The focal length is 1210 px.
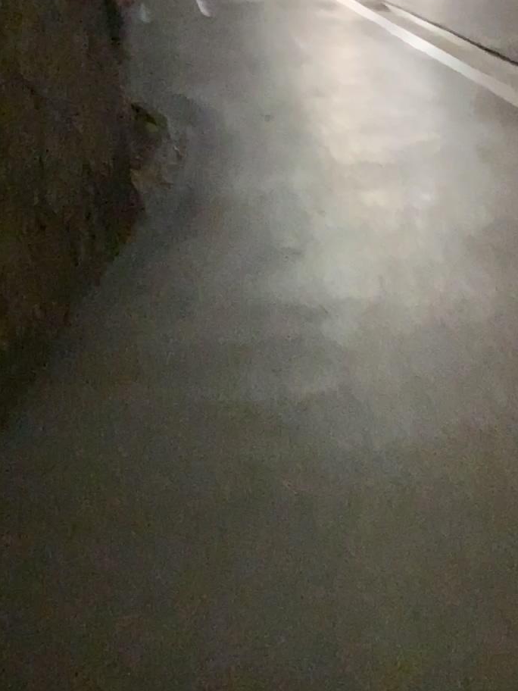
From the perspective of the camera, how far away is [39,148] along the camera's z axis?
14.3 feet

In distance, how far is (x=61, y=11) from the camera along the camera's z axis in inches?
181

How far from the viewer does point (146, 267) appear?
460 cm

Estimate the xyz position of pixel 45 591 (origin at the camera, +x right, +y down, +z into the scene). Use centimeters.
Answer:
(-46, 52, 259)

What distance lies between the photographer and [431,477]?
2.84 m

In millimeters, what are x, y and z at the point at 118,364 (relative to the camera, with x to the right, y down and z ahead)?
(-433, 58, 3736)

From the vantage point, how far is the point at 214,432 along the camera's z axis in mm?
3200

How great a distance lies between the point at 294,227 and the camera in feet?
15.8

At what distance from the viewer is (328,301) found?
158 inches

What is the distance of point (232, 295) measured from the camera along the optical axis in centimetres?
418

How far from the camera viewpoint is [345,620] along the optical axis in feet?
7.74
